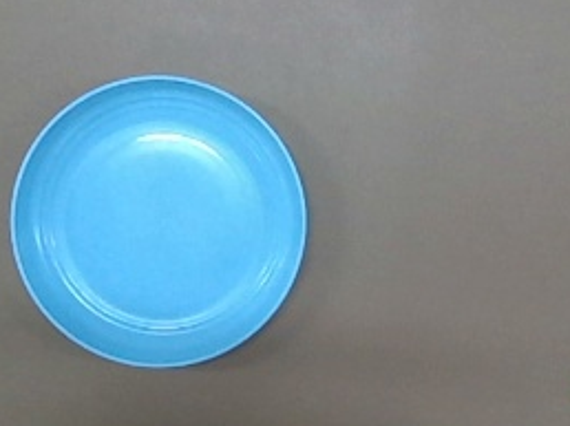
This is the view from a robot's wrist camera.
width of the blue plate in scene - 20 cm
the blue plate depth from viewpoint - 60 cm
